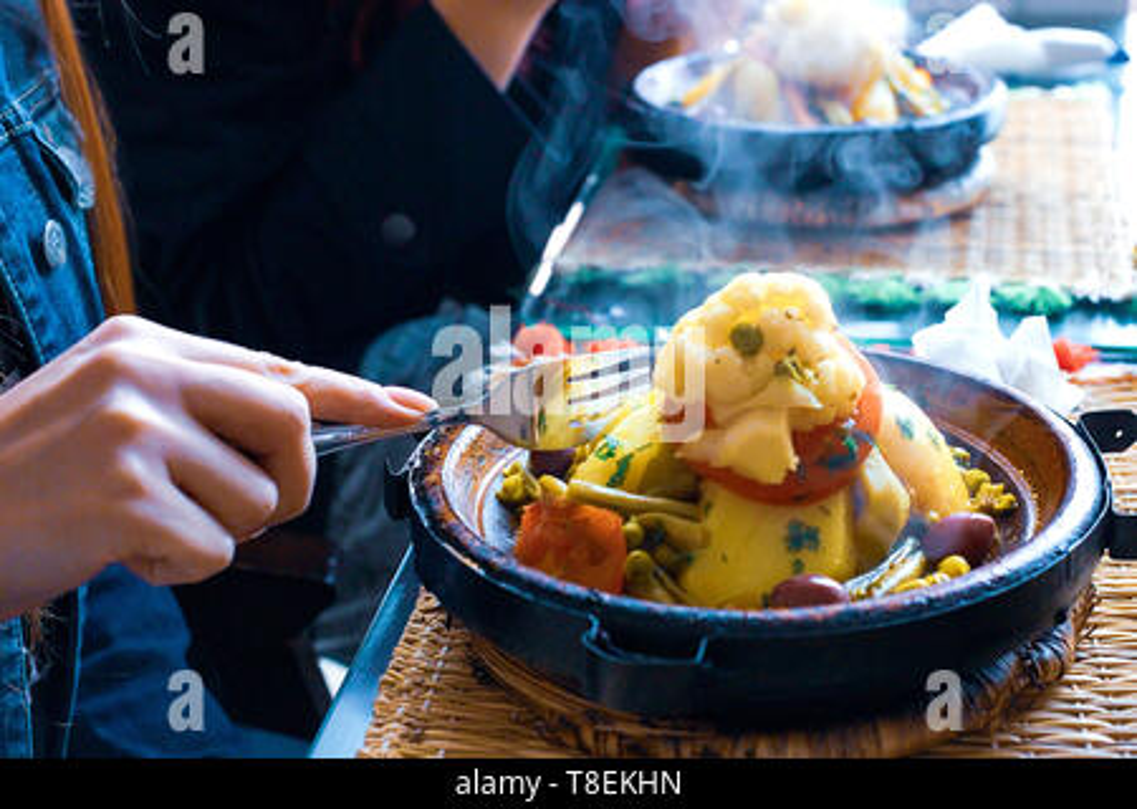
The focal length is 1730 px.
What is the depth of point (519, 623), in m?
0.577
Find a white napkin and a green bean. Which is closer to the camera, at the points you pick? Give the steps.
White napkin: at (999, 350), depth ≈ 78.3 cm
Green bean: at (627, 501), depth ≈ 62.0 cm
Compare the depths: 62.0 < 78.3
Answer: green bean
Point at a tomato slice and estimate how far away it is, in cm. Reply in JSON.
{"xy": [817, 453], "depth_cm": 60.3}
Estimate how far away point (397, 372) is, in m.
1.038
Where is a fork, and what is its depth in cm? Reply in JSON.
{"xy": [526, 403], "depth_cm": 64.1}
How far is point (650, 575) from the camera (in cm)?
60.5
